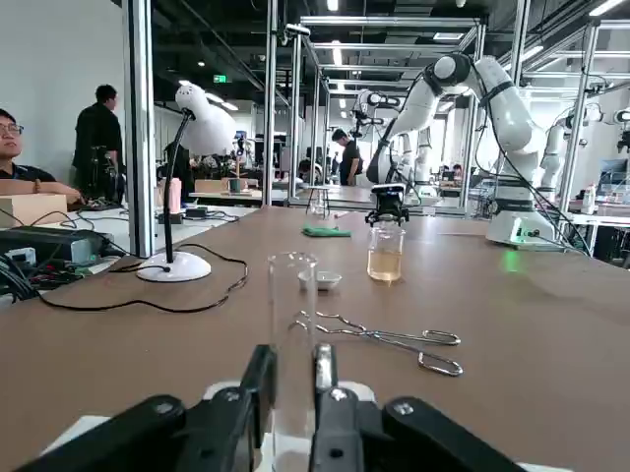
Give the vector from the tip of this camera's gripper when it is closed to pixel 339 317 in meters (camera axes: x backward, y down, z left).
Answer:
(-0.401, 0.060, -0.041)

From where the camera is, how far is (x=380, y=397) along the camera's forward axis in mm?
370

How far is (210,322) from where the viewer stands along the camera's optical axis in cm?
52.8

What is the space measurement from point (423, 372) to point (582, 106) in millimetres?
2851

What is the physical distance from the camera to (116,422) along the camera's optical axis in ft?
0.32

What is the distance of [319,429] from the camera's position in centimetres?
8.7

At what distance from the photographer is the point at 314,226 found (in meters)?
1.41

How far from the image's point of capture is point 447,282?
0.77 m

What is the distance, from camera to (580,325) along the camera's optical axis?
572 mm

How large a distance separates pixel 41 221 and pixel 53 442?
46.35 inches

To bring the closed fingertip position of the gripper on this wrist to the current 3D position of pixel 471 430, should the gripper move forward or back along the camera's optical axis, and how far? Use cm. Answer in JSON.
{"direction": "forward", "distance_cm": 17.1}

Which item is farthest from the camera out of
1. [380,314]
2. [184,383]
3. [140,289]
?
[140,289]

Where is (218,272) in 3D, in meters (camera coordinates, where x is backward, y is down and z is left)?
(-0.767, 0.063, 0.198)

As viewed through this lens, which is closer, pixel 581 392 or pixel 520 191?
pixel 581 392

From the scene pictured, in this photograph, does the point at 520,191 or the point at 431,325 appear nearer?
the point at 431,325

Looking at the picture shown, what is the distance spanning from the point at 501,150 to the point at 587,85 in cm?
182.7

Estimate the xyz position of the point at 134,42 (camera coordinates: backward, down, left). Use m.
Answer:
(-0.749, -0.394, 0.361)

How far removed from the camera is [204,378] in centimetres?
38.8

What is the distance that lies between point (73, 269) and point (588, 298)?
968 mm

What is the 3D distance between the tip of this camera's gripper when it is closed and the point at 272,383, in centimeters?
1.7

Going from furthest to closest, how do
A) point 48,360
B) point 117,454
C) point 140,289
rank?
point 140,289 → point 48,360 → point 117,454

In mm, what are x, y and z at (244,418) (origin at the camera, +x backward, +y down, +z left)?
(-103, 48, 20)

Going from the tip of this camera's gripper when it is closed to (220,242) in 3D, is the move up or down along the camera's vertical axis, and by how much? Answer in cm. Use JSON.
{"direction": "up", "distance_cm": 4.8}

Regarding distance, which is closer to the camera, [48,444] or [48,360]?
[48,444]

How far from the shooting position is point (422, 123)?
1.38 metres

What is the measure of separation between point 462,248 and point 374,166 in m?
0.54

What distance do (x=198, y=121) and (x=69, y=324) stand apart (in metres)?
0.42
